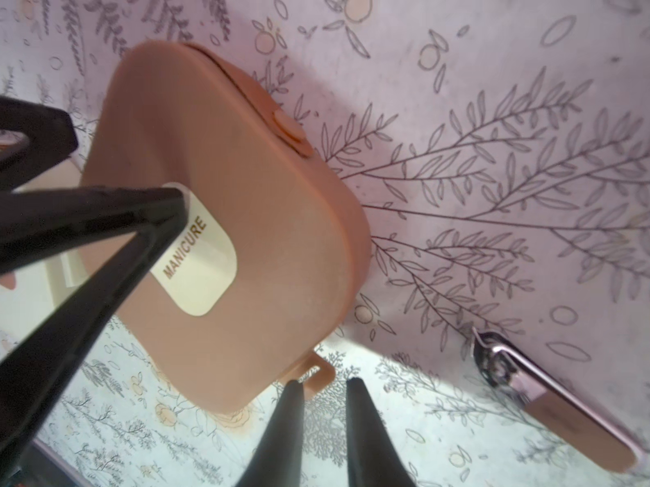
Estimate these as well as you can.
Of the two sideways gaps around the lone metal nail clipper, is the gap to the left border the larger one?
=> yes
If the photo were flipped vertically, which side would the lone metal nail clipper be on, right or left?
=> right
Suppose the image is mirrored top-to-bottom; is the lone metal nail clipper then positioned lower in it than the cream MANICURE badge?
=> no
